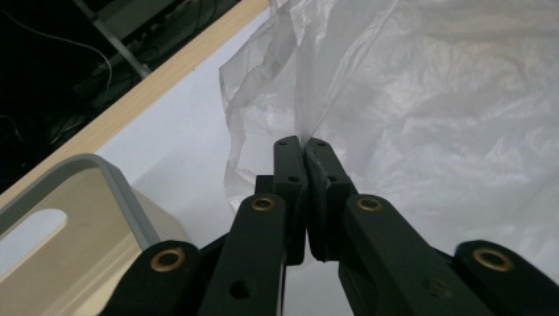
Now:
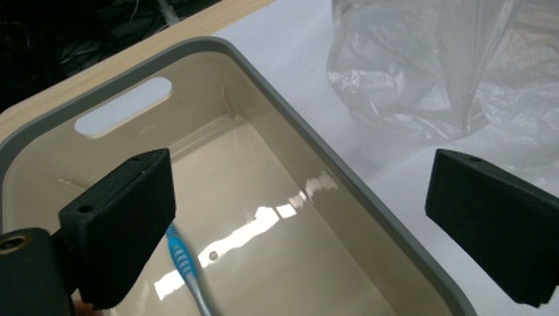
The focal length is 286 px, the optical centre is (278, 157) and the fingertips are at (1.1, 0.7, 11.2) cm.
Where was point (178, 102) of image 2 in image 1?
[81, 224]
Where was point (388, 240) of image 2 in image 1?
out of view
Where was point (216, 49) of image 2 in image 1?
[96, 166]
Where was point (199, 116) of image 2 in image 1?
[113, 232]
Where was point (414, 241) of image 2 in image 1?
out of view
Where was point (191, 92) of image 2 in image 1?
[93, 211]
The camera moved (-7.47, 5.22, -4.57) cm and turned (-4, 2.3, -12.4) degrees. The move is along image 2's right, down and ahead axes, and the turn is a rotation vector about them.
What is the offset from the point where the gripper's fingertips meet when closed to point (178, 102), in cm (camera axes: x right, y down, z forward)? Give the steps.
Match in image 1: (81, 224)
Lens distortion: small
Corrected for the turn = (81, 224) rotated by (4, -2.3, 12.4) degrees = (58, 159)
Parallax in x = 58 - 178 = -120 px
Pixels from centre = 58 - 278 = -220 px
Depth = (focal length * move right - pixels from centre * move ahead) / parallax = (286 * (-7.47) - (-220) * (-4.57)) / (-120) = (-2136.42 - 1005.4) / (-120) = -3141.82 / (-120) = 26.2 cm
Right of the camera = (x - centre x) * depth / focal length = (178 - 278) * 26.2 / 286 = -9.2 cm
Down from the camera = (y - centre y) * depth / focal length = (102 - 157) * 26.2 / 286 = -5.0 cm
Offset = (right, down, depth) - fingertips = (-9.2, -5.0, 26.2) - (1.1, 0.7, 11.2) = (-10.3, -5.7, 15.0) cm
If I closed now, would that point be between the fingertips? no
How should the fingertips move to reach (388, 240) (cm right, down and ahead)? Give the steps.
Match in image 1: out of view, so can't triangulate
Depth by eye ~ 13.9 cm
Right of the camera = (x - centre x) * depth / focal length = (388 - 278) * 13.9 / 286 = 5.3 cm
Down from the camera = (y - centre y) * depth / focal length = (240 - 157) * 13.9 / 286 = 4.0 cm
Offset = (right, down, depth) - fingertips = (5.3, 4.0, 13.9) - (1.1, 0.7, 11.2) = (4.2, 3.3, 2.7) cm
If I closed now, would that point be between the fingertips? no
